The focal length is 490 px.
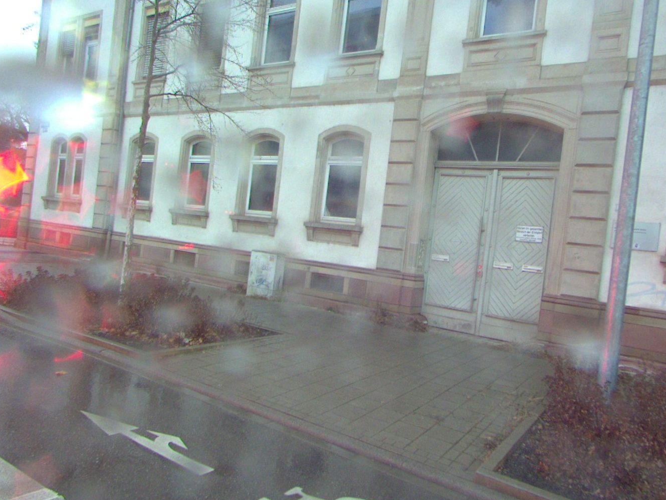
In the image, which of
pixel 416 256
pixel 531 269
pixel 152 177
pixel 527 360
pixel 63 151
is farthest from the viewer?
pixel 63 151

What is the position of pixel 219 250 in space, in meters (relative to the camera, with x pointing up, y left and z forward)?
(-0.02, 2.90, 12.90)

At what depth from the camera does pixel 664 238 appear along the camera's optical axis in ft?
24.5

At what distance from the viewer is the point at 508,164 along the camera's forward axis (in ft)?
30.6

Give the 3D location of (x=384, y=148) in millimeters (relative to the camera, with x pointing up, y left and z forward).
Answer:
(2052, -1089, 10367)

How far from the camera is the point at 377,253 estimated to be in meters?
10.3

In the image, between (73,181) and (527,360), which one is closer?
(527,360)

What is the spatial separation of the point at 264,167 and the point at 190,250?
313 centimetres

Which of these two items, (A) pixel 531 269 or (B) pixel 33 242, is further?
(B) pixel 33 242

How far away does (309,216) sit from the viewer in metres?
11.4

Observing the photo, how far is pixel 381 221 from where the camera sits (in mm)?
10311

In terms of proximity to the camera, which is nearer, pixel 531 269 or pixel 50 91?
pixel 531 269

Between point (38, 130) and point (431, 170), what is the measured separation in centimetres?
1516

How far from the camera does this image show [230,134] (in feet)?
42.7

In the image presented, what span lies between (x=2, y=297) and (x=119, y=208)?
7.45m

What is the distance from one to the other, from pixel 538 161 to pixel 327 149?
4615 mm

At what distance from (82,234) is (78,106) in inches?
161

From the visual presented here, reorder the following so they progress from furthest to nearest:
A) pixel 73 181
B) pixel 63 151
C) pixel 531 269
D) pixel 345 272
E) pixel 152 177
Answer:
pixel 73 181
pixel 63 151
pixel 152 177
pixel 345 272
pixel 531 269

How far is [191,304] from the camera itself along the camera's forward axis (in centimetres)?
812

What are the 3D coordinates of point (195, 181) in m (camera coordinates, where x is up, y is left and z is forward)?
(1.82, 3.81, 14.08)

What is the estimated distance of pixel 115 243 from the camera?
15.5 meters

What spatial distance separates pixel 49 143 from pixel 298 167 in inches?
438

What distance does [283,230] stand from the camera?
11.8 meters
